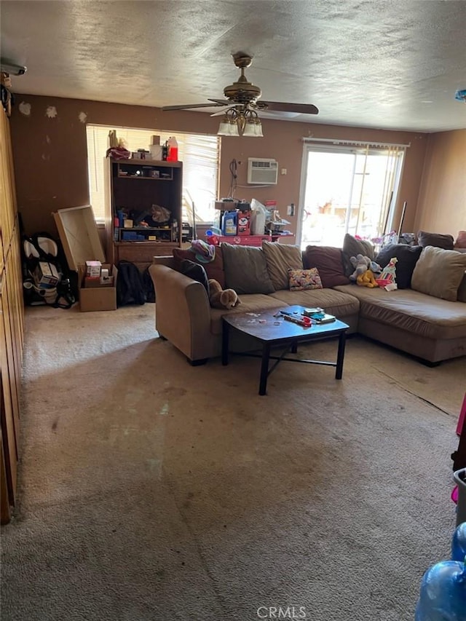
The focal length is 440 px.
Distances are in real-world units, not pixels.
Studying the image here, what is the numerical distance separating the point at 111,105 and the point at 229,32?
3239 mm

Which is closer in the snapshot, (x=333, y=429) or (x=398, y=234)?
(x=333, y=429)

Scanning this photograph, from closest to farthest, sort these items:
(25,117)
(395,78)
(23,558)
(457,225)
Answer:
(23,558) < (395,78) < (25,117) < (457,225)

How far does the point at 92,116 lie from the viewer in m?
5.23

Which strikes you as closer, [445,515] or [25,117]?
[445,515]

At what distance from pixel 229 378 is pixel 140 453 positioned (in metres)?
1.10

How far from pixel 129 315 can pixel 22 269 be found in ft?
4.32

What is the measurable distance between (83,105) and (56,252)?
1779 millimetres

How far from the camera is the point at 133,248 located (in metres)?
5.23

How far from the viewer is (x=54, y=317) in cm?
454

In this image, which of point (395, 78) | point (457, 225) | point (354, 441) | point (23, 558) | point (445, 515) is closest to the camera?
point (23, 558)

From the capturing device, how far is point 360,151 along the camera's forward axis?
698 centimetres

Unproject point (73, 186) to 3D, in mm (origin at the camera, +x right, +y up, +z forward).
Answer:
(-1952, 1518, 5371)

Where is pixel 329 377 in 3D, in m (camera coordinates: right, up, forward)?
(0.76, -0.53, 3.44)

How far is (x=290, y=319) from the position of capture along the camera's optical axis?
3.43m

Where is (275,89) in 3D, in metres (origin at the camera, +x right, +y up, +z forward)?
(0.40, 2.09, 4.13)

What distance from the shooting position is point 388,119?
5852 millimetres

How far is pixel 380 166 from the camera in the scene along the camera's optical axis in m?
7.29

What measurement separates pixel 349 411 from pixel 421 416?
473 mm

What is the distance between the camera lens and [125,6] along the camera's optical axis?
87.0 inches

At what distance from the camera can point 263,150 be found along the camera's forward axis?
625 centimetres

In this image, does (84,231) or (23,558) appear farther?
(84,231)

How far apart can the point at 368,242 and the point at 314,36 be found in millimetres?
2682
